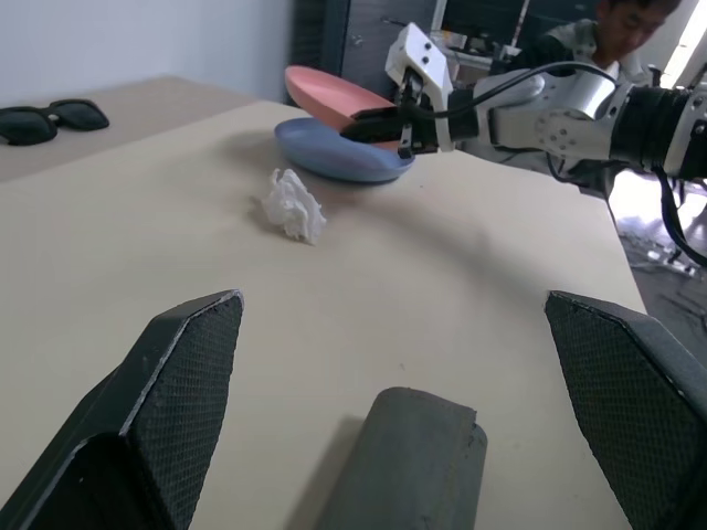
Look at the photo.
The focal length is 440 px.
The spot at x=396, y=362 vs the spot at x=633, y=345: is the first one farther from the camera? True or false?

True

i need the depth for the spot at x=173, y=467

Approximately 66 mm.

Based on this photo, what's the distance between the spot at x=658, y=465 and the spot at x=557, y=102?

354 mm or so.

